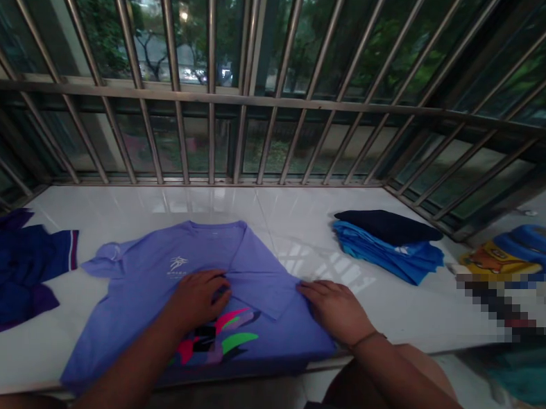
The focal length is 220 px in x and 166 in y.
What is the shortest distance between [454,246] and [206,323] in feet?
2.70

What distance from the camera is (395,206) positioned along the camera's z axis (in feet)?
3.30

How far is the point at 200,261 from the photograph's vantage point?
0.56 m

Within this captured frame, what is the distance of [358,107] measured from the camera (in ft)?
2.34

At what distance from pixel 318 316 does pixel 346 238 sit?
0.31 meters

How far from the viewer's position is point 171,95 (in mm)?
545

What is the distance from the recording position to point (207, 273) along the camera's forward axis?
0.49 m

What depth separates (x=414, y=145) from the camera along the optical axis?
0.98 meters

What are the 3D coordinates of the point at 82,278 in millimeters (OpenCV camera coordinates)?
(-439, 226, 458)

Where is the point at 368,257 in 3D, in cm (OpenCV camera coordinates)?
(26.0, 19.2, 65.8)

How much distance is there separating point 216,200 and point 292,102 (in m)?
0.61

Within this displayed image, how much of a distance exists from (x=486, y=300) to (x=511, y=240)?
0.25m

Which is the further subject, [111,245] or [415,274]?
[415,274]

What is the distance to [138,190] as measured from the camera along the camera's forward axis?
82.8 centimetres

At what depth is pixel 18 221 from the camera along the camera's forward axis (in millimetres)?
552

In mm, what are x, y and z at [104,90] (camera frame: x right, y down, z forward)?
(-455, -407, 499)

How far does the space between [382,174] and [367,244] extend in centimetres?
62.0

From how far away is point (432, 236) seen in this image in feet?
2.26

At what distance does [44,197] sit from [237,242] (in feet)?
2.51
